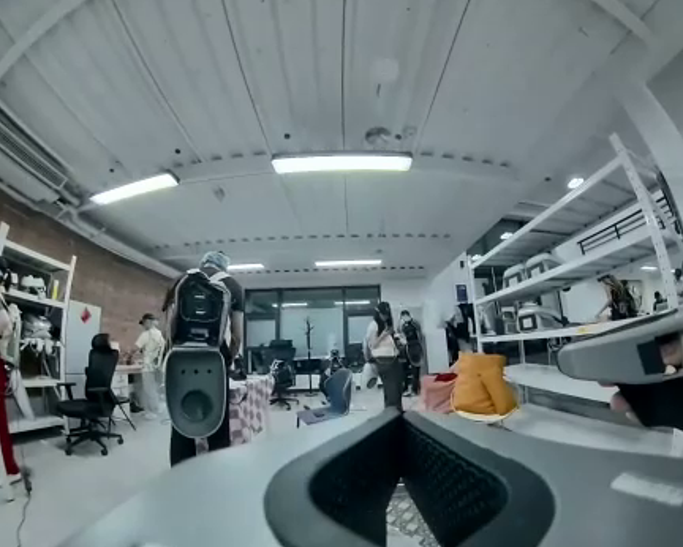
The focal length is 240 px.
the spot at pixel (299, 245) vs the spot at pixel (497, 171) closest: The spot at pixel (497, 171)
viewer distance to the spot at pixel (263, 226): 390 cm
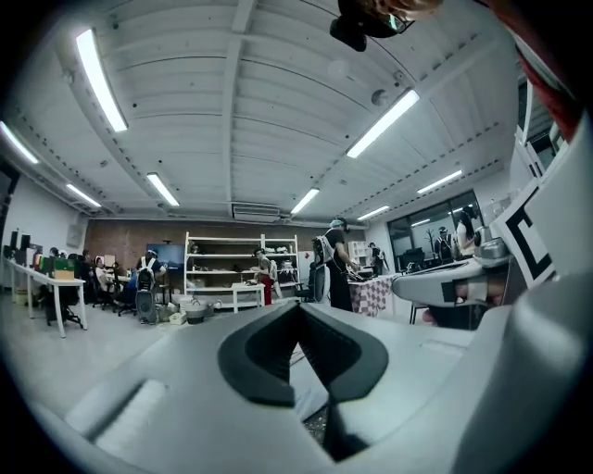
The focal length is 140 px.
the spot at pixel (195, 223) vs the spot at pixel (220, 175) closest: The spot at pixel (220, 175)
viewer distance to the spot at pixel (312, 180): 308 cm
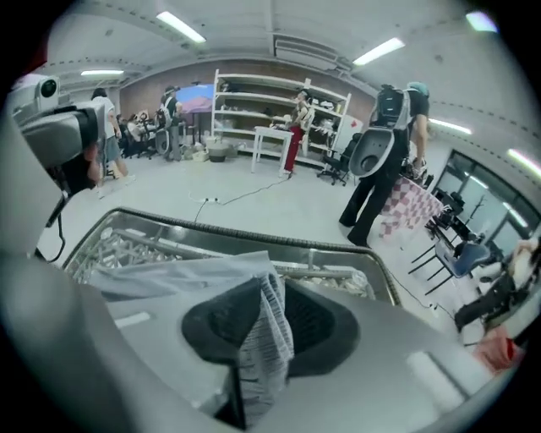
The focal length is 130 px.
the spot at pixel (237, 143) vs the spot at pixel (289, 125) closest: The spot at pixel (289, 125)
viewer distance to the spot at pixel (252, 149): 291 cm
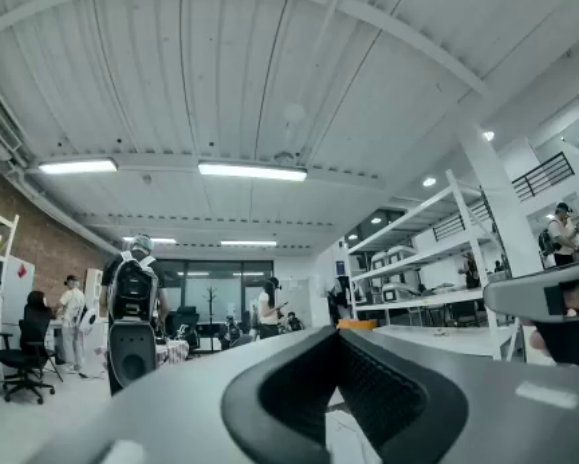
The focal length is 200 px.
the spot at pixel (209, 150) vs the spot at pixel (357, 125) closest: The spot at pixel (357, 125)
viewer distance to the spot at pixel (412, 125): 191 cm
